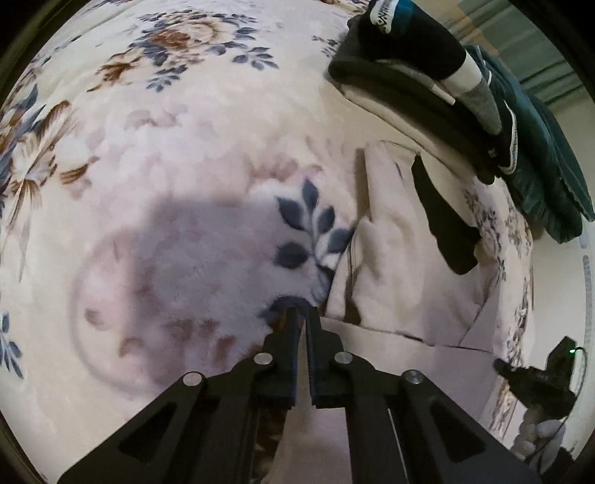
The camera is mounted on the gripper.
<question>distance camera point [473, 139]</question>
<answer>Somewhere near 8.5in.</answer>
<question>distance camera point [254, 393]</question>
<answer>Somewhere near 2.6in.</answer>
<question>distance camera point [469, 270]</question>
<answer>Somewhere near 10.8in.</answer>
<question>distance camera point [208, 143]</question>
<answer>Somewhere near 5.8in.</answer>
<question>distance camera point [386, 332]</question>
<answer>Somewhere near 6.6in.</answer>
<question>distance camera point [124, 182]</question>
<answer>Somewhere near 4.6in.</answer>
